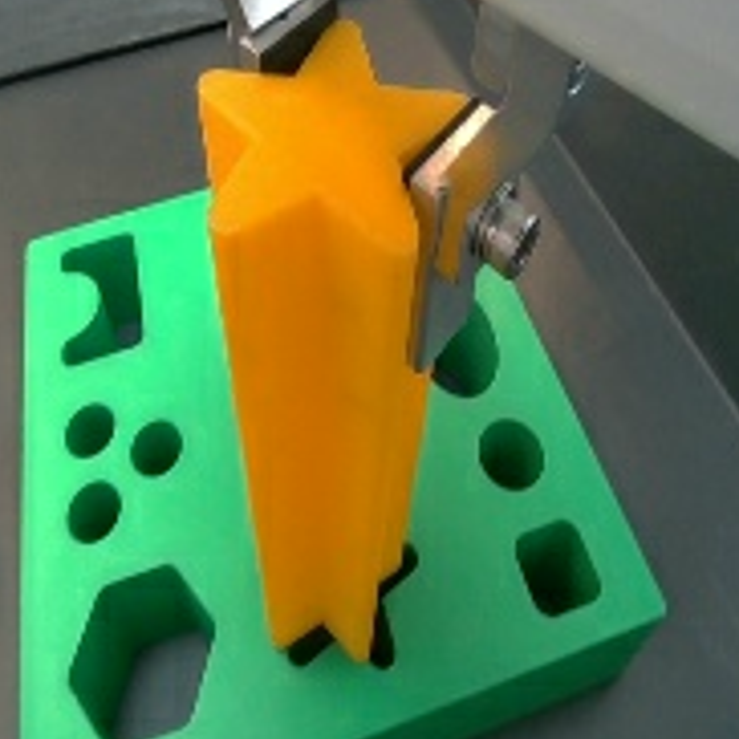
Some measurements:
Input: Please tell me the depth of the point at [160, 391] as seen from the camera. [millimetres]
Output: 276
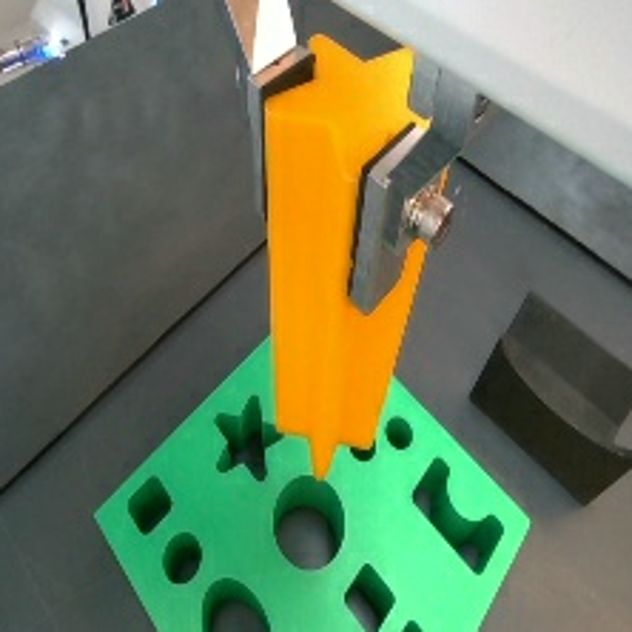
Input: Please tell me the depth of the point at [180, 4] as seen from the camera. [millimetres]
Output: 431
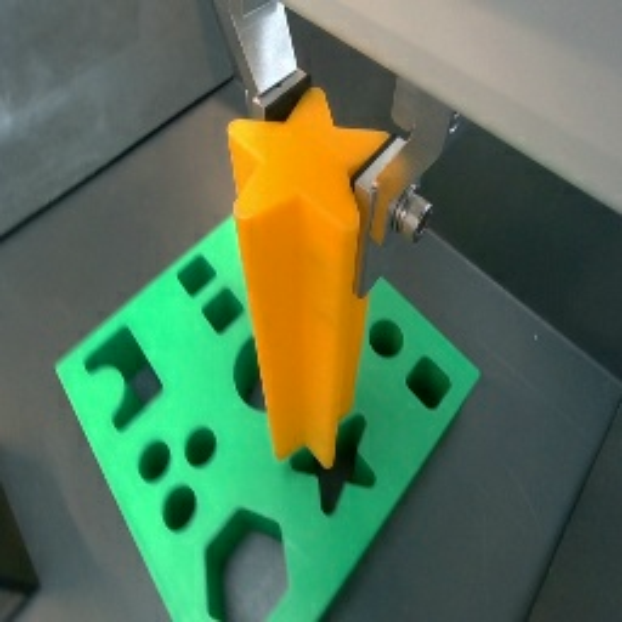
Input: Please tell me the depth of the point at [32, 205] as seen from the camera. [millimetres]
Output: 429
